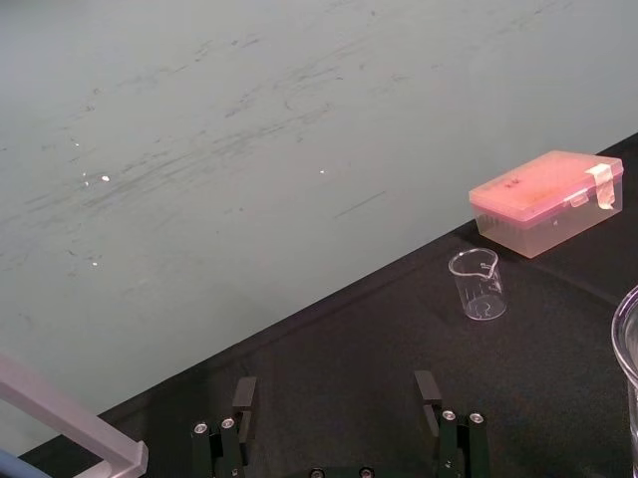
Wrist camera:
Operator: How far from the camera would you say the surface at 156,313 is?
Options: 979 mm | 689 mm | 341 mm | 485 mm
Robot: 689 mm
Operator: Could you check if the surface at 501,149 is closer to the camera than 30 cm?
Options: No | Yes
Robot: No
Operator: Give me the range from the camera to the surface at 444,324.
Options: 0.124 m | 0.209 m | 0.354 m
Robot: 0.354 m
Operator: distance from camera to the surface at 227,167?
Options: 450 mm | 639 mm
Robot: 639 mm
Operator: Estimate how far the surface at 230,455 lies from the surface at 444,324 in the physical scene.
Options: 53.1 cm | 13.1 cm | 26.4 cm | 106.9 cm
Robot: 26.4 cm
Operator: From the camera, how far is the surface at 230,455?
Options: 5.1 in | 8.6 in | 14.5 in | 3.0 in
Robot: 5.1 in
